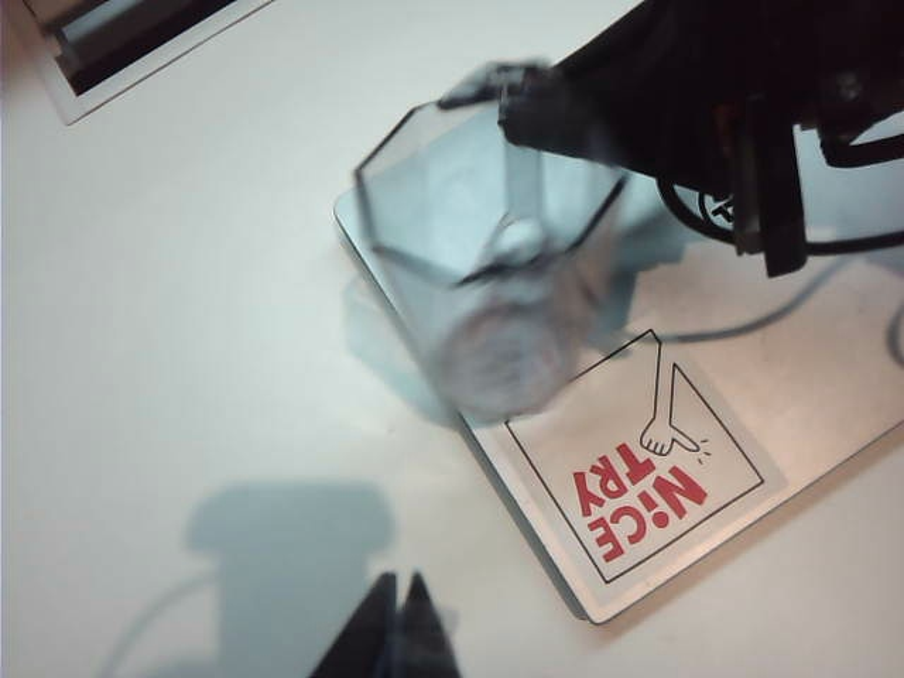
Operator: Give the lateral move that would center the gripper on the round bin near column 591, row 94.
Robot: The camera can't see the round bin from here.
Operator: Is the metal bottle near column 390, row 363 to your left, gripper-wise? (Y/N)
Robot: There isn't a metal bottle in this view.
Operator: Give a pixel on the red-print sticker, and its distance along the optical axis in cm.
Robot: column 643, row 480, 26.6cm
